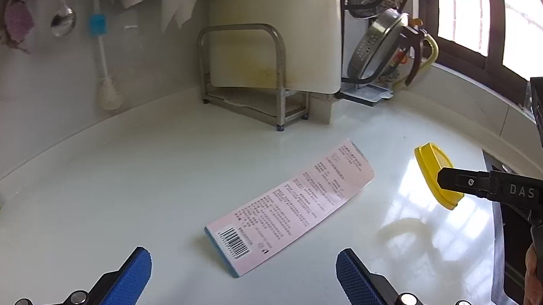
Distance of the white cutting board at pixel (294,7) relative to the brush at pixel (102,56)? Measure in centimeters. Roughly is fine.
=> A string stretched from the brush at pixel (102,56) to the white cutting board at pixel (294,7) would measure 32 centimeters.
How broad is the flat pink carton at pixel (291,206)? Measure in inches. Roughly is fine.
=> Measured across, the flat pink carton at pixel (291,206) comes to 2 inches.
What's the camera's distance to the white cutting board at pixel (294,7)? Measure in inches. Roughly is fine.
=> The range from the camera to the white cutting board at pixel (294,7) is 10 inches.
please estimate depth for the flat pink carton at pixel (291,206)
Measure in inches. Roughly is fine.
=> The depth of the flat pink carton at pixel (291,206) is 8 inches.
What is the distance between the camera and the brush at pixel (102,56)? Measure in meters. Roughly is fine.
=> Seen from the camera, the brush at pixel (102,56) lies at a depth of 0.30 meters.
